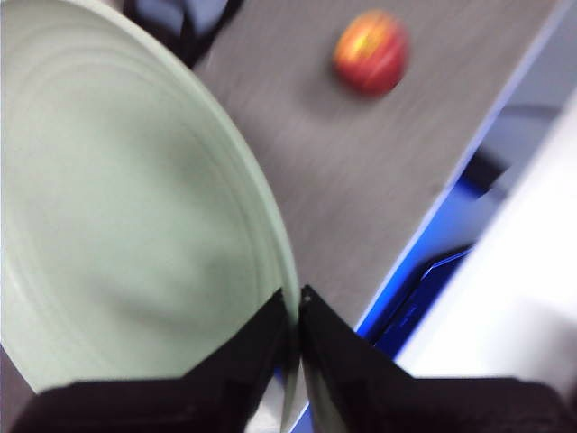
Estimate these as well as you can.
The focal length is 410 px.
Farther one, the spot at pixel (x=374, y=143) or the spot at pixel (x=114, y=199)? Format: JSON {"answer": "spot at pixel (x=374, y=143)"}
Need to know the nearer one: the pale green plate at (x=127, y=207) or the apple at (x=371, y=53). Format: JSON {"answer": "pale green plate"}
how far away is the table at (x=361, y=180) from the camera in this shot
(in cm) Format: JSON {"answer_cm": 42.7}
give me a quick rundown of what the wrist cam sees A pale green plate fills much of the left side, with the dark gripper at its edge near the bottom. Behind it is a grey-brown surface with a red and yellow apple-like fruit on it. On the right there's a blue edge or strip and a blurry white area.
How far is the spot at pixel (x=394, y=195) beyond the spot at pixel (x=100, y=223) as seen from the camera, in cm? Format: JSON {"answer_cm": 24.6}
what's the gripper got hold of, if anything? It looks to be gripping the rim of a pale green plate.
